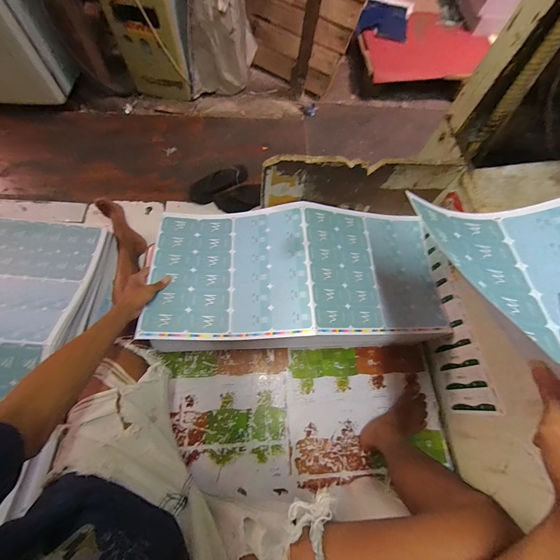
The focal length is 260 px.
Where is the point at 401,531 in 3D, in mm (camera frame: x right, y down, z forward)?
(142, 295, 307)

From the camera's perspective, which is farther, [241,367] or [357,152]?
[357,152]

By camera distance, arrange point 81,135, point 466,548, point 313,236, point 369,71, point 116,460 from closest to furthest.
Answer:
point 466,548 < point 116,460 < point 313,236 < point 81,135 < point 369,71

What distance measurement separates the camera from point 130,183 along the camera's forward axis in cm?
116.2

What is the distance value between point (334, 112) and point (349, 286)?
3.652ft

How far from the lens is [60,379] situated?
36.6cm

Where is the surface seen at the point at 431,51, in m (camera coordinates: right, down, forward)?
(0.849, -1.278, 1.459)

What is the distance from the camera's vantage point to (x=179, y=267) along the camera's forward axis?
67.0cm

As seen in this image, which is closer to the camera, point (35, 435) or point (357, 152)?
point (35, 435)

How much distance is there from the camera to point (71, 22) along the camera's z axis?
96.5 centimetres

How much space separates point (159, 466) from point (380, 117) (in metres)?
1.639

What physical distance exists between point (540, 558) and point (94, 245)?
42.48 inches

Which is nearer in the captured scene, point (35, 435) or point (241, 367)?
point (35, 435)

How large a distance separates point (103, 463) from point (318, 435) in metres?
0.503

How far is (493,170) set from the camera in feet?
2.069

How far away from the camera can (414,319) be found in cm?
69.9

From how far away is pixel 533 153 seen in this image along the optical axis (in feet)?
2.168

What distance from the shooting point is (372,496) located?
0.613 meters

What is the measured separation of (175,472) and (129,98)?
155.0 centimetres

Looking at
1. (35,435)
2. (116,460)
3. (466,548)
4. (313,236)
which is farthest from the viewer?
(313,236)

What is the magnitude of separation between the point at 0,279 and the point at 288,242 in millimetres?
865

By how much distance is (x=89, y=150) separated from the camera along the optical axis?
46.04 inches

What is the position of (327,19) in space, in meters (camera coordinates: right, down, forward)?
(0.217, -1.201, 1.203)
